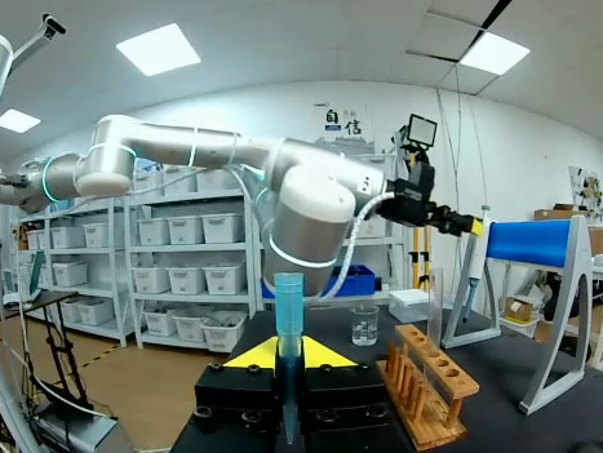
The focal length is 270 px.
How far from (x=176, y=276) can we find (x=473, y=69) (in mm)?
3535

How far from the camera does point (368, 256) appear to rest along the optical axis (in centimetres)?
253.3

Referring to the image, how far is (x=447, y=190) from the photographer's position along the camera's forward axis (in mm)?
2549

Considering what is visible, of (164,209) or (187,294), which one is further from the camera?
(164,209)

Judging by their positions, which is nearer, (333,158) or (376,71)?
(333,158)

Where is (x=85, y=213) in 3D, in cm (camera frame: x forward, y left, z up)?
(241.0, 247.1, 18.8)

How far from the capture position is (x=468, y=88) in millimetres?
2481

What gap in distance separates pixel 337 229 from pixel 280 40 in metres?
2.306

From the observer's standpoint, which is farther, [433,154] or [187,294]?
[433,154]

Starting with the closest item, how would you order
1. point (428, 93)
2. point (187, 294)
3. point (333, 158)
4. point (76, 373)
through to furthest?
point (333, 158) < point (76, 373) < point (187, 294) < point (428, 93)

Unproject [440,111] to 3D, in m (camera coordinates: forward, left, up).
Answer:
(2.602, -1.581, 1.316)

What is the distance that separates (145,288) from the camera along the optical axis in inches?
81.10

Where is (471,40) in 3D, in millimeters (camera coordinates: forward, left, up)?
(1645, -1533, 1686)

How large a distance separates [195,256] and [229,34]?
205.6 cm

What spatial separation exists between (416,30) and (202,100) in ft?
7.561

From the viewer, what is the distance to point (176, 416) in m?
1.166

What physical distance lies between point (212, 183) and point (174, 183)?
34.9 centimetres

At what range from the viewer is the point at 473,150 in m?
2.575

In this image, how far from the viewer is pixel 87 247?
208.3 cm

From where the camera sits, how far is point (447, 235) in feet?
8.187

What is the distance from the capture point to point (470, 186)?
8.364ft

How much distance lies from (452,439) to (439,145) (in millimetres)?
2933

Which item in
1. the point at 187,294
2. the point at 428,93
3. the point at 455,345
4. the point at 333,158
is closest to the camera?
the point at 333,158
